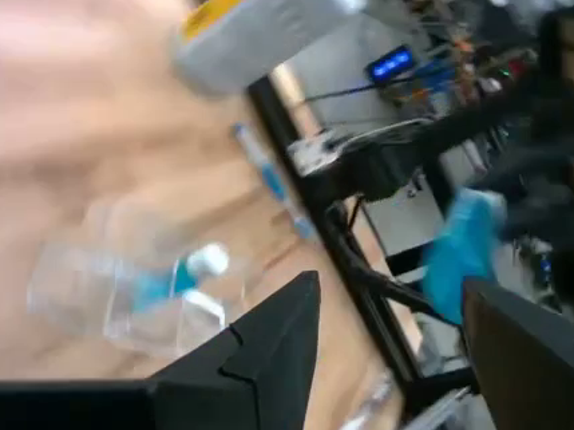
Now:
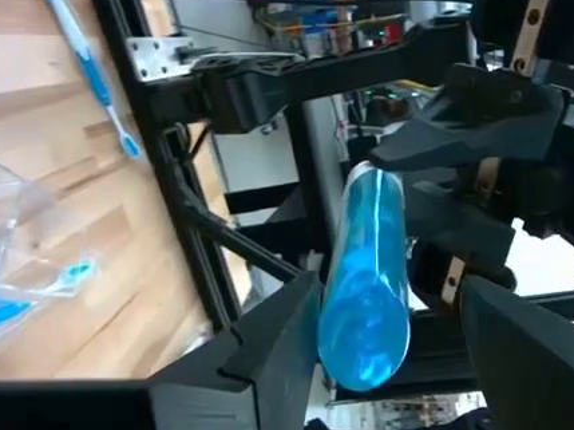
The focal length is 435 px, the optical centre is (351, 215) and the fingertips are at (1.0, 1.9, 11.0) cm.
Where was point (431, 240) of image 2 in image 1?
[559, 247]
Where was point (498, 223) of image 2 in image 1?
out of view
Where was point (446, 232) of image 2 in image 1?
[562, 235]
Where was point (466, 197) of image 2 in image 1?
out of view
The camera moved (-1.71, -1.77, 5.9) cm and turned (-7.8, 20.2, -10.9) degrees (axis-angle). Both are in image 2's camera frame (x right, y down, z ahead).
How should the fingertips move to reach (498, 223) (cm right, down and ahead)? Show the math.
In image 1: out of view, so can't triangulate
Estimated depth ≈ 20.4 cm
Right of the camera = (x - centre x) · depth / focal length = (498 - 351) · 20.4 / 435 = 6.9 cm
Down from the camera = (y - centre y) · depth / focal length = (223 - 215) · 20.4 / 435 = 0.4 cm
Offset = (right, down, depth) - fingertips = (6.9, 0.4, 20.4) - (1.0, 1.9, 11.0) = (5.9, -1.5, 9.4) cm
Between the fingers? no
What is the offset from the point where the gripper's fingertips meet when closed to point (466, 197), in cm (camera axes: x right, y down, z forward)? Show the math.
In image 1: out of view, so can't triangulate
Estimated depth ≈ 22.1 cm
Right of the camera = (x - centre x) · depth / focal length = (466 - 351) · 22.1 / 435 = 5.8 cm
Down from the camera = (y - centre y) · depth / focal length = (197 - 215) · 22.1 / 435 = -0.9 cm
Offset = (right, down, depth) - fingertips = (5.8, -0.9, 22.1) - (1.0, 1.9, 11.0) = (4.8, -2.8, 11.1) cm
Between the fingers? no
